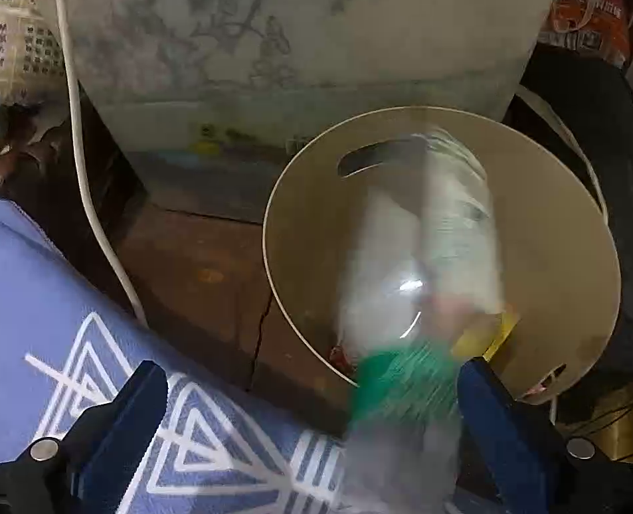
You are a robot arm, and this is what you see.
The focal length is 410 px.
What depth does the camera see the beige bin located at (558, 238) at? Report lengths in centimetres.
24.0 centimetres.

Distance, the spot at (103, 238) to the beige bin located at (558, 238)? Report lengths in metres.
0.313 metres.

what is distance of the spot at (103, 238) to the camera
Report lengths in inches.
10.1 inches.

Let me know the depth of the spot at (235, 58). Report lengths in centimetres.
26.2 centimetres.

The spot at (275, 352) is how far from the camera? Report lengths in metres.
0.397 metres.

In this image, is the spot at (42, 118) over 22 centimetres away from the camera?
Yes.

